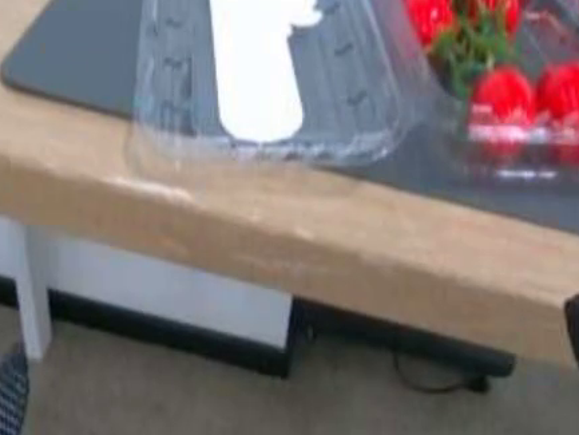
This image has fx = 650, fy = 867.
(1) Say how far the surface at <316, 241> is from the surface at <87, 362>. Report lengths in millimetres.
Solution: About 976 mm.
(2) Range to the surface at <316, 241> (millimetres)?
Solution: About 224 mm.
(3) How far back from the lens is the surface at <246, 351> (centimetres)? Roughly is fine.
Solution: About 116 cm.
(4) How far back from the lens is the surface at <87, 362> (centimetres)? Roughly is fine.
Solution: About 111 cm.
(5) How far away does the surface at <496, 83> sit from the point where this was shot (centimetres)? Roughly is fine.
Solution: About 26 cm.
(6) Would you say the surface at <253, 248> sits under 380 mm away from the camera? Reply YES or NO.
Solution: YES.
